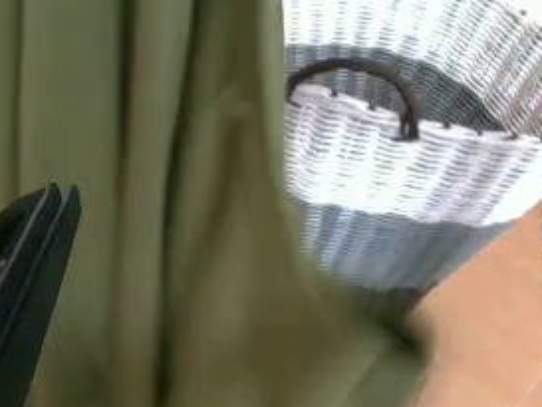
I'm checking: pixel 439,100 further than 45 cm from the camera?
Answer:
Yes
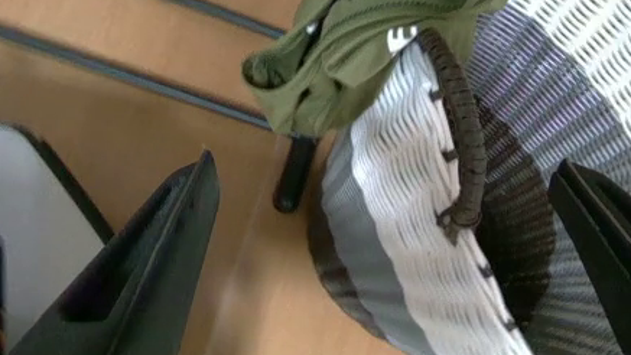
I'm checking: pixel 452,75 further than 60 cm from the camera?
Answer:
No
